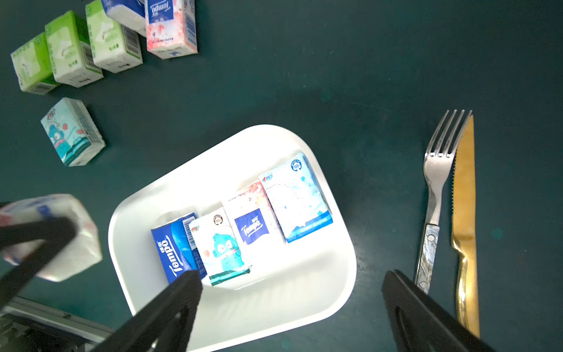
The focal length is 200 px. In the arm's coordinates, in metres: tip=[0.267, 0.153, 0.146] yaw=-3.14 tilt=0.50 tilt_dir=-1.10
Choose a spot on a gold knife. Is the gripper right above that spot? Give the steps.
Gold knife: pixel (464, 243)
Going straight down, the gripper lands at: (314, 224)
Error right in the image ~ 0.146 m
Error up in the image ~ -0.014 m
Image right, in the arm's axes = (cos(yaw), sin(yaw)) = (cos(-3.14), sin(-3.14)) = (-1.000, -0.002)
Image up, in the arm's axes = (-sin(yaw), cos(yaw)) = (0.002, -1.000)
Move = error right * image right + error up * image up = 0.146 * (-1.000, -0.002) + (-0.014) * (0.002, -1.000) = (-0.146, 0.014) m
New position = tip + move = (0.267, 0.153) + (-0.146, 0.014) = (0.121, 0.167) m
Distance to move = sqrt((-0.146)**2 + 0.014**2) = 0.147 m
Lined up (within 0.02 m)? 0.147 >= 0.02, so no
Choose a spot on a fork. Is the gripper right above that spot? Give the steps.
Fork: pixel (438, 157)
Going straight down, the gripper lands at: (314, 224)
Error right in the image ~ 0.121 m
Error up in the image ~ 0.066 m
Image right, in the arm's axes = (cos(yaw), sin(yaw)) = (cos(-3.14), sin(-3.14)) = (-1.000, -0.002)
Image up, in the arm's axes = (-sin(yaw), cos(yaw)) = (0.002, -1.000)
Move = error right * image right + error up * image up = 0.121 * (-1.000, -0.002) + 0.066 * (0.002, -1.000) = (-0.121, -0.066) m
New position = tip + move = (0.267, 0.153) + (-0.121, -0.066) = (0.146, 0.087) m
Distance to move = sqrt((-0.121)**2 + (-0.066)**2) = 0.138 m
Lined up (within 0.02 m)? 0.138 >= 0.02, so no
